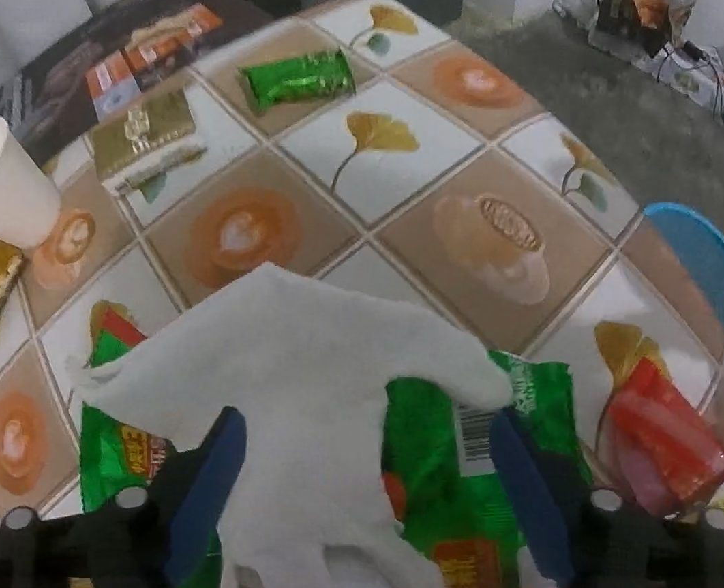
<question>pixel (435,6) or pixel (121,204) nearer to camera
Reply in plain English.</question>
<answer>From the camera's viewpoint, the closer of pixel (435,6) and pixel (121,204) is pixel (121,204).</answer>
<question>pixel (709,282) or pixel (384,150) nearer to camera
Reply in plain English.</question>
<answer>From the camera's viewpoint, the closer of pixel (709,282) and pixel (384,150) is pixel (384,150).</answer>
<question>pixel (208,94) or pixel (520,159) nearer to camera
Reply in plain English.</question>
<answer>From the camera's viewpoint, the closer of pixel (208,94) and pixel (520,159) is pixel (520,159).</answer>
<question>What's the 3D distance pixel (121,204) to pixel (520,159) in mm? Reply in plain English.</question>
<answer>Measured in 3D, the distance from pixel (121,204) to pixel (520,159) is 256 mm.</answer>
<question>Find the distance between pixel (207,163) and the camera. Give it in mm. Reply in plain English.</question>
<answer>The distance from the camera to pixel (207,163) is 248 mm.</answer>
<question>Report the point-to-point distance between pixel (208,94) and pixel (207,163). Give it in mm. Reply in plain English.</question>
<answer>The segment joining pixel (208,94) and pixel (207,163) has a length of 74 mm.</answer>
